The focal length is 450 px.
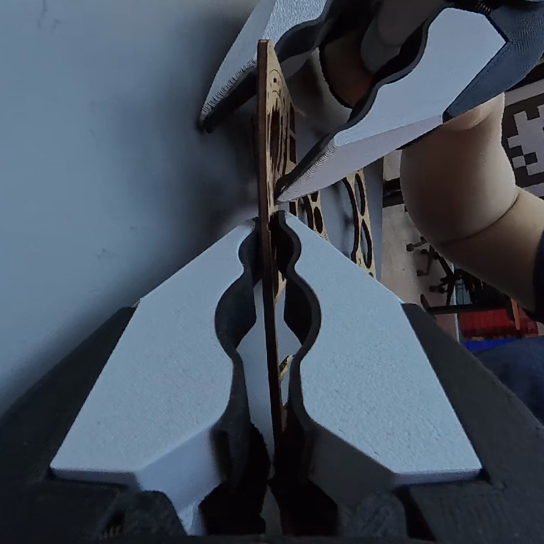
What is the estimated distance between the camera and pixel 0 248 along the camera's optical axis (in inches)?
3.33

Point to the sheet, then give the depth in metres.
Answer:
(264, 132), 0.123 metres

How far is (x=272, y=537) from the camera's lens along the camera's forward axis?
0.178 feet

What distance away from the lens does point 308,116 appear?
0.234 metres

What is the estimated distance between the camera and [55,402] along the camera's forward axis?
0.076m

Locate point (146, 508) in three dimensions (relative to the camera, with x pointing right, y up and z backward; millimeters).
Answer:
(-17, -31, -60)

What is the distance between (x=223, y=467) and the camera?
0.077 metres

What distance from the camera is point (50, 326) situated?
0.092 meters

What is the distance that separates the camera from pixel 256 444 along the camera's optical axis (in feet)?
0.495

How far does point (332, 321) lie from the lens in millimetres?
91
